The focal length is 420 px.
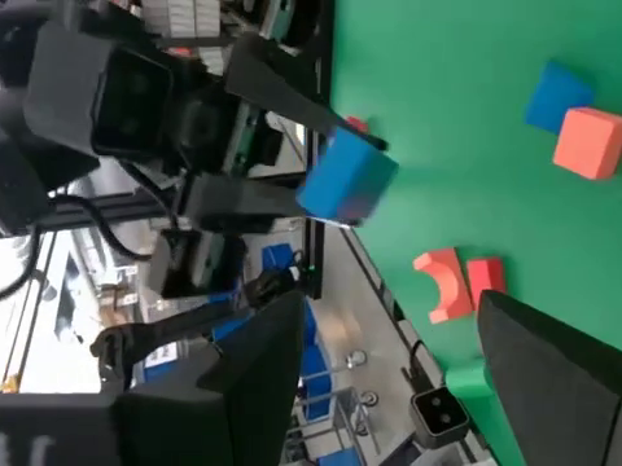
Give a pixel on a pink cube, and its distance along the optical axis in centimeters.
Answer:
(591, 140), 20.3 centimeters

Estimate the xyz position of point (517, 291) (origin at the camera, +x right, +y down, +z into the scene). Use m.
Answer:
(0.153, 0.044, 0.296)

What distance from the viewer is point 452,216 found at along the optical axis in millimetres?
363

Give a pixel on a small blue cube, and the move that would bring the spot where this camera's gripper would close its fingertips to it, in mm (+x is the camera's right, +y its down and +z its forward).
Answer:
(557, 93), offset (117, -97, 114)

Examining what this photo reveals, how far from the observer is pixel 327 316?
3543 millimetres

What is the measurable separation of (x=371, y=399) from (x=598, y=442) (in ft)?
10.562

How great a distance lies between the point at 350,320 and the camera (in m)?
3.302

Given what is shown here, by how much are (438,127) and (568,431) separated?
0.329 meters

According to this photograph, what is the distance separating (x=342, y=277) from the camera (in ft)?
10.980

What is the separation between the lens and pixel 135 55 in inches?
6.89

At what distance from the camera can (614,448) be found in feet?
0.181

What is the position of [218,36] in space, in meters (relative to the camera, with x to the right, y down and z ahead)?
(-0.500, -1.074, 2.342)

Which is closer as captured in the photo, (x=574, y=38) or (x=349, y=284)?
(x=574, y=38)

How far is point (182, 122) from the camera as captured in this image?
19.7 cm

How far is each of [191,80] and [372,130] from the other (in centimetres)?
33.1

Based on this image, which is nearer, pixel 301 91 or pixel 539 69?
pixel 301 91

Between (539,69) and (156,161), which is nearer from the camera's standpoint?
(156,161)

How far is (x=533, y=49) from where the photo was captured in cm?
24.8

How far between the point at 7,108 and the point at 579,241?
1.041 feet
